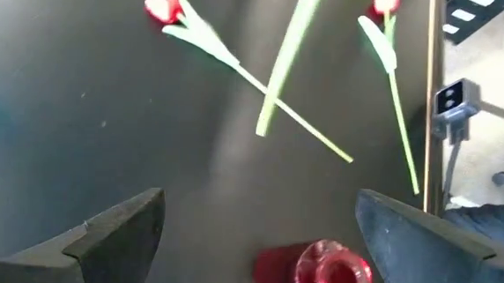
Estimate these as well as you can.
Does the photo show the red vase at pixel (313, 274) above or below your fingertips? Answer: below
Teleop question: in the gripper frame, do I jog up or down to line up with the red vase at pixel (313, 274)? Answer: down
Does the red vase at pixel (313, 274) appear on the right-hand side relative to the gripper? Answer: yes
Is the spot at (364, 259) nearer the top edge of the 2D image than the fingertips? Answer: no
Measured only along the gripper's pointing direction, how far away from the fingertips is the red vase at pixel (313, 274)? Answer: 2.0 inches
